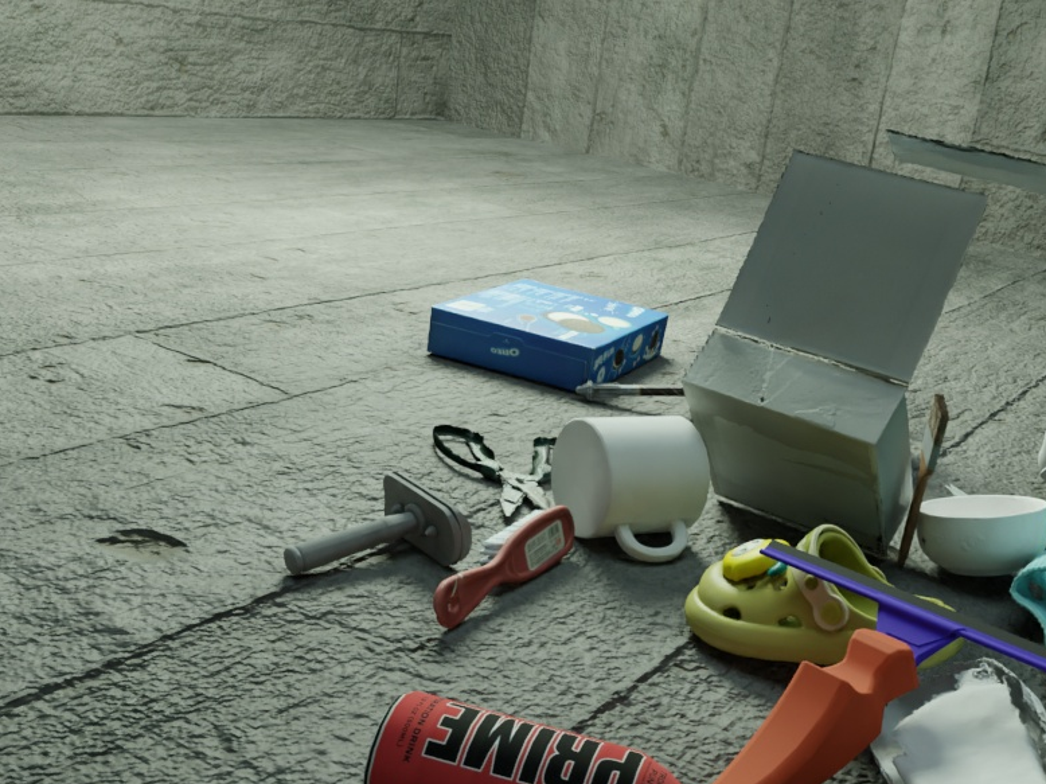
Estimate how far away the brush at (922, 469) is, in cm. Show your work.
Edges: (944, 396), (899, 566)
Real size across the view: about 13.7 cm
Size in the image = sqrt((944 - 899)^2 + (566 - 396)^2) = 176 px
Focal length: about 1230 px
Distance from the camera = focal length * real size / size in the image = 1230 * 13.7 / 176 = 95.7 cm
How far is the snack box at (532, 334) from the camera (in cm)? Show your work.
Edges: (434, 305), (657, 357)
Real size across the view: about 25.9 cm
Size in the image = sqrt((657 - 434)^2 + (357 - 305)^2) = 229 px
Distance from the camera = focal length * real size / size in the image = 1230 * 25.9 / 229 = 139.1 cm
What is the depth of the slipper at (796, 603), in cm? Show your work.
Edges: (683, 607), (877, 607)
Real size across the view: about 12.5 cm
Size in the image = 877 - 683 = 194 px
Distance from the camera = focal length * real size / size in the image = 1230 * 12.5 / 194 = 79.3 cm
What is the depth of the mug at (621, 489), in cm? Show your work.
Edges: (551, 489), (711, 489)
Real size across the view: about 12.3 cm
Size in the image = 711 - 551 = 160 px
Distance from the camera = focal length * real size / size in the image = 1230 * 12.3 / 160 = 94.6 cm
